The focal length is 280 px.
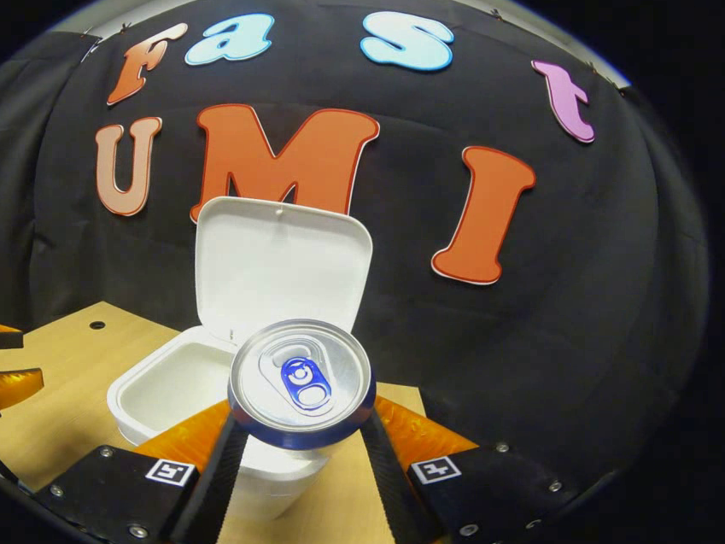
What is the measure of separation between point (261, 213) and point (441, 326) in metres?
0.48

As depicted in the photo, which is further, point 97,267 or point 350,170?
point 97,267

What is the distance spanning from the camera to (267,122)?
41.3 centimetres

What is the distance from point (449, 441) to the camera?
0.294 ft

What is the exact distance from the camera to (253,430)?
8.7cm

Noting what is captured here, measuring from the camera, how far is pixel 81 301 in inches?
21.16

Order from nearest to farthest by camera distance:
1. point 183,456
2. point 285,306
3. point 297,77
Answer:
point 183,456
point 285,306
point 297,77

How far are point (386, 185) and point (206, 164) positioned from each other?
35.3 cm

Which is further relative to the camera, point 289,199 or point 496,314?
point 496,314

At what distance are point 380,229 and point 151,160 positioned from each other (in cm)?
53.6

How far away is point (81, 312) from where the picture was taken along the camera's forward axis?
51.6cm

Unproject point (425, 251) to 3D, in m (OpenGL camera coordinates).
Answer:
(0.122, 0.044, -0.514)

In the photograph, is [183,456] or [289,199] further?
[289,199]

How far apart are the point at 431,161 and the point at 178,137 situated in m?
0.51

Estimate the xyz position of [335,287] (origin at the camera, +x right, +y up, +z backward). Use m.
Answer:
(-0.027, -0.018, -0.277)

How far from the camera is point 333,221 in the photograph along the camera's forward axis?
0.838 ft

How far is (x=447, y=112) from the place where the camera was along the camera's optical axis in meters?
0.40

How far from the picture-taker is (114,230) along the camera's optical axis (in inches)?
20.12

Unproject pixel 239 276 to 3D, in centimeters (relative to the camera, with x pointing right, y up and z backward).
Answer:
(-13.4, -0.5, -28.0)

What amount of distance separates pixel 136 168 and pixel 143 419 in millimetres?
617

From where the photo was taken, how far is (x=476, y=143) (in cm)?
42.4

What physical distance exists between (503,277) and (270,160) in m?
0.53

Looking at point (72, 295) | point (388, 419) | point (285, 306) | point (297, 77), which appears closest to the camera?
point (388, 419)
